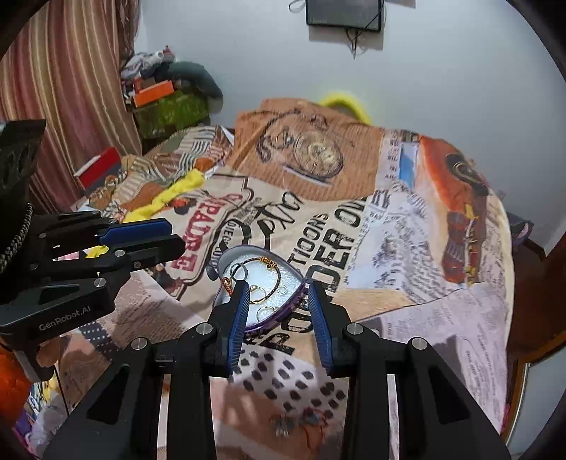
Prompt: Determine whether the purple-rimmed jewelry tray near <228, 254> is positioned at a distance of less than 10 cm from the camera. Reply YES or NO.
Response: NO.

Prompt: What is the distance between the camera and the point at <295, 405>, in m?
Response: Looks like 0.140 m.

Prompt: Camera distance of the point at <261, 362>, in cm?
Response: Roughly 17.0 cm.

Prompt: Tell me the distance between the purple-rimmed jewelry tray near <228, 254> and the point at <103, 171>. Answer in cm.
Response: Estimated: 111.0 cm.

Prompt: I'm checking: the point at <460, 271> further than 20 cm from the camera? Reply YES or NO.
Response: YES.

